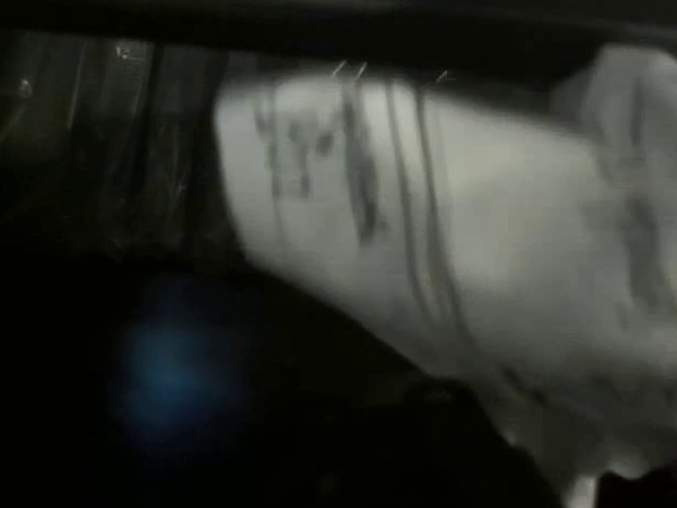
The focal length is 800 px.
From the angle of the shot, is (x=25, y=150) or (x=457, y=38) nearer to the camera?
(x=457, y=38)

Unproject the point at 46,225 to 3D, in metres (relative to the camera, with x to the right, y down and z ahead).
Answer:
(-0.148, -0.015, 0.421)

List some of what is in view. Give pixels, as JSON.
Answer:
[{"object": "crumpled white wad", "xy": [545, 221]}]

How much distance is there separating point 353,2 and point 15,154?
0.309 meters

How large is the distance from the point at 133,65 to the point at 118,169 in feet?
0.184

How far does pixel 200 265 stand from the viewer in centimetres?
45.9

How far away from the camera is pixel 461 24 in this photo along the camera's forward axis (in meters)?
0.097

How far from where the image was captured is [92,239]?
17.50 inches

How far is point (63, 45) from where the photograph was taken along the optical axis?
37.7cm

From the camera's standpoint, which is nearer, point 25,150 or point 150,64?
point 25,150

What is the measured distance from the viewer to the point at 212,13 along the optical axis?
0.095 m

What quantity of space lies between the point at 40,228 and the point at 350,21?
0.355 m

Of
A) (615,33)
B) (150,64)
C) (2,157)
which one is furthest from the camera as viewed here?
(150,64)

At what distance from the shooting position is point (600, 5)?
0.098 m

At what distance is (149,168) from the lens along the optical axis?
1.482ft

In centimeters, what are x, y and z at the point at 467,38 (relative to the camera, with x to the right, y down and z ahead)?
(1.6, -2.7, 9.9)

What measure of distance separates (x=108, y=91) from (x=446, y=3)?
0.363m

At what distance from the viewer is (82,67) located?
40.6 centimetres
